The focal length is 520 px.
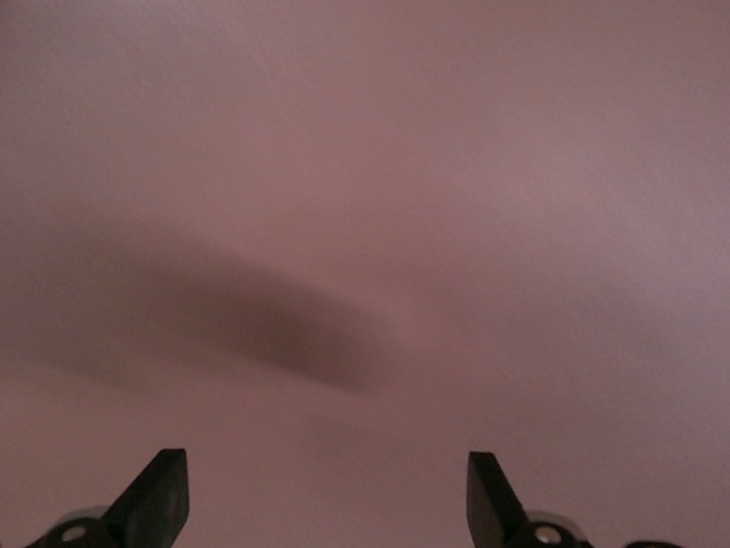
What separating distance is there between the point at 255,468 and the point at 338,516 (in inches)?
1.70

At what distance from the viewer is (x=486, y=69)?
0.586 ft

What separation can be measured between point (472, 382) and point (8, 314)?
18.3cm

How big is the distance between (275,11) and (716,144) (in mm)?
163

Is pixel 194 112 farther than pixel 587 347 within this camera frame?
No

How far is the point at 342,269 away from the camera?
195mm

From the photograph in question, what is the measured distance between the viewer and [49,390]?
7.95 inches

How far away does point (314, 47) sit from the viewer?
174mm

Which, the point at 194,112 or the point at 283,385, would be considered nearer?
the point at 194,112

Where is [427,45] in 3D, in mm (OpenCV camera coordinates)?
(21, -77, 176)

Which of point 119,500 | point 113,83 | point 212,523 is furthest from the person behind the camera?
point 212,523

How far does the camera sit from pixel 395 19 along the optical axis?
17.3 cm

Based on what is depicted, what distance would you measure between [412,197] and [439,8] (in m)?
0.06

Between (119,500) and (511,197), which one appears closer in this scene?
(119,500)

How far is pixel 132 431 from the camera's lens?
208 millimetres

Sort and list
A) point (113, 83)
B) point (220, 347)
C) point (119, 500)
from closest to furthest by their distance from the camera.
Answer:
1. point (119, 500)
2. point (113, 83)
3. point (220, 347)

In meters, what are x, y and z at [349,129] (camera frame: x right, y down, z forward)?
(-0.006, -0.050, 0.181)

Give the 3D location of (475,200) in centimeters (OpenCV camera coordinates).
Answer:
(4.0, -2.7, 19.0)

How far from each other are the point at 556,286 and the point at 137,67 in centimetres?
17.0

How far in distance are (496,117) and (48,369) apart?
0.20 metres

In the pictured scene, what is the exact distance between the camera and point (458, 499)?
0.23 meters

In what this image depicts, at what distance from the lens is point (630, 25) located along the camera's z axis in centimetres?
17.7

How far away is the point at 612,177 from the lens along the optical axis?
0.19 m
